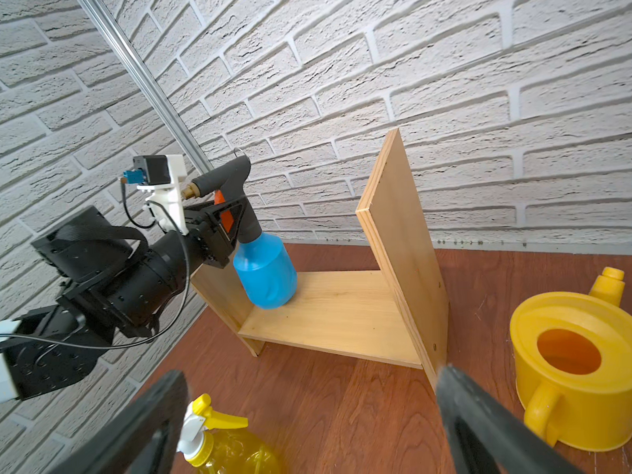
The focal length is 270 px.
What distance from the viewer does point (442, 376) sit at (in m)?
0.100

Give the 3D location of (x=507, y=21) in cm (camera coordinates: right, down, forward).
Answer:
(24.1, -25.3, 33.1)

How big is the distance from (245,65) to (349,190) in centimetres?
33.3

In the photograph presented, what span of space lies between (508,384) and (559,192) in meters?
0.286

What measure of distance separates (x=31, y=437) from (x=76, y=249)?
0.634 meters

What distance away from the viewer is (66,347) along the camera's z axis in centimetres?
25.3

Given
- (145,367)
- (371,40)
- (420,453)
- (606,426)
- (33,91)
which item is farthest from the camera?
(145,367)

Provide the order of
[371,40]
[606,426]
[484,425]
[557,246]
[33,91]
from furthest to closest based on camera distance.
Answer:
[33,91], [557,246], [371,40], [606,426], [484,425]

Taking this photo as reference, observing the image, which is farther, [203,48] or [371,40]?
[203,48]

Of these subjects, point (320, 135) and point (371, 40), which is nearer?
point (371, 40)

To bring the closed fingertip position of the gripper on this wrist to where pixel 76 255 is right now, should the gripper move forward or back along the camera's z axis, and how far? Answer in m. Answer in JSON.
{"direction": "forward", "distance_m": 0.154}

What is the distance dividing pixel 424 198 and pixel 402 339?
0.946 ft

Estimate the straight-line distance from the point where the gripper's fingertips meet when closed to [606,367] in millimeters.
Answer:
273

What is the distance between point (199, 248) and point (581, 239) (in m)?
0.596

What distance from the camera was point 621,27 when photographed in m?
0.292

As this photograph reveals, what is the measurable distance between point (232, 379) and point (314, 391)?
7.65 inches

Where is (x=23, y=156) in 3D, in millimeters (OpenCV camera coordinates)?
(-614, -159, 551)

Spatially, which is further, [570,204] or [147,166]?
[570,204]

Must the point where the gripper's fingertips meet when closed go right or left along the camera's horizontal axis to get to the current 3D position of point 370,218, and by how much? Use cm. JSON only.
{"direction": "right", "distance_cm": 4.5}

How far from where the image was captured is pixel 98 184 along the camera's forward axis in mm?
652

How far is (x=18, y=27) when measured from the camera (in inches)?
21.12

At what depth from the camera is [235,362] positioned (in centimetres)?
58.1

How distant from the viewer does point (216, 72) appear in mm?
593

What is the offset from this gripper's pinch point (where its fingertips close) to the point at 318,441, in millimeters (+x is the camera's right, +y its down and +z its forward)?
(4, 232, 301)

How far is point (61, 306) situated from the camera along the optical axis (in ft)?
0.828

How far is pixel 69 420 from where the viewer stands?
24.26 inches

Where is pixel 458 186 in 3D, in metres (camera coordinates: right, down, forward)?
(0.264, -0.088, 0.493)
